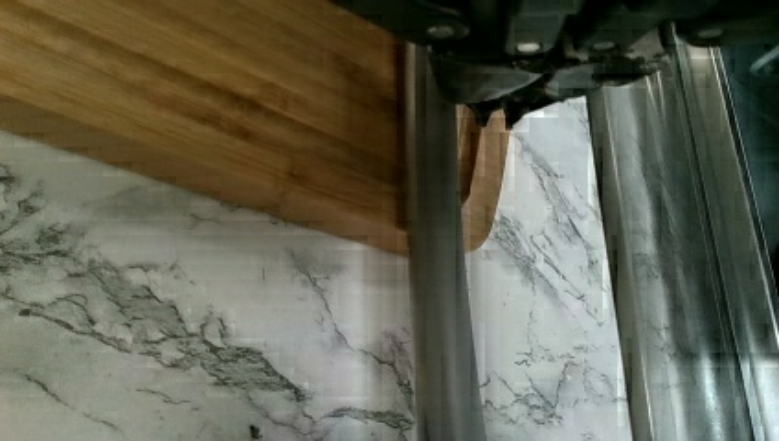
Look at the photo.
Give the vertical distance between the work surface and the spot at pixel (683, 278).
About 2.0 cm
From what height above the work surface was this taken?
About 15.6 cm
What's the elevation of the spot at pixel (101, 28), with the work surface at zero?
About 1.8 cm
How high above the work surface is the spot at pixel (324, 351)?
About 0.0 cm
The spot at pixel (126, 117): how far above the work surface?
About 1.7 cm
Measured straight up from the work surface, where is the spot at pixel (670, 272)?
About 1.7 cm
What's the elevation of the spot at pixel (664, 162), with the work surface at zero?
About 2.3 cm
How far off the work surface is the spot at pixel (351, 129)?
About 1.9 cm
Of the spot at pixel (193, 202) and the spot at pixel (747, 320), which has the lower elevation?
The spot at pixel (193, 202)
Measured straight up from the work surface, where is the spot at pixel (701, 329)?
About 2.2 cm
